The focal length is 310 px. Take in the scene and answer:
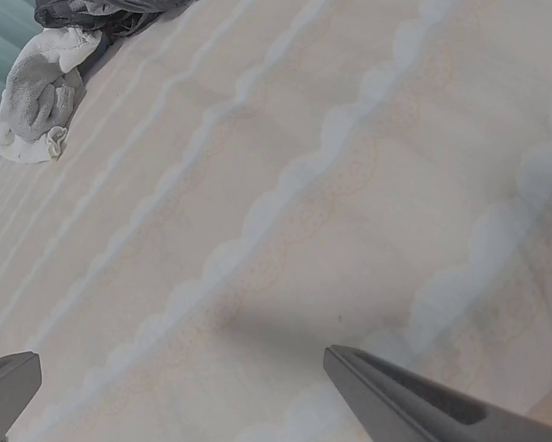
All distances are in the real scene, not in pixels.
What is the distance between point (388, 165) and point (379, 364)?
0.078 m

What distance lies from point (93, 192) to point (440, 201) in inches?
9.93

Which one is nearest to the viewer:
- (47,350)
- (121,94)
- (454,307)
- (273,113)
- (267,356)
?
(454,307)

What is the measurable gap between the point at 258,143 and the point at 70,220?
0.650ft

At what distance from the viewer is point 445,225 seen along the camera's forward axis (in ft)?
0.372

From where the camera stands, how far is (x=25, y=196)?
0.334 m

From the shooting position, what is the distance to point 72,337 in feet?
0.608

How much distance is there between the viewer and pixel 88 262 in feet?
0.677

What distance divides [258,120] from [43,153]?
323 mm

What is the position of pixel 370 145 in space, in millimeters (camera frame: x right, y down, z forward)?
(42, -32, 137)

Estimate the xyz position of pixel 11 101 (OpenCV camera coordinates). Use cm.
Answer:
(-32.8, -15.5, 28.4)

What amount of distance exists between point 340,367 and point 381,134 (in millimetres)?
94

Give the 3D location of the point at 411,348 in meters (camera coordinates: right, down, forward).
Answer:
(0.048, 0.043, 0.105)

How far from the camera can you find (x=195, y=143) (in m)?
0.193

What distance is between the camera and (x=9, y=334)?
0.236 metres

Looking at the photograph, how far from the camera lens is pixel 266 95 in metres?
0.177

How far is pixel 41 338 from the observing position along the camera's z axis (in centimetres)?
20.4

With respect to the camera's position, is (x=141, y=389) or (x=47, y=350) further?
(x=47, y=350)

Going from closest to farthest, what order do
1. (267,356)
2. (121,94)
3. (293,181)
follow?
(267,356), (293,181), (121,94)

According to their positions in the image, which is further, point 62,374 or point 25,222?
point 25,222

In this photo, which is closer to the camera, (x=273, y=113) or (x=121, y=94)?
(x=273, y=113)

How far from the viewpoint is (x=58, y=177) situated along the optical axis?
0.293m

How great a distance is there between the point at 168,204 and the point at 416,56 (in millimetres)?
158
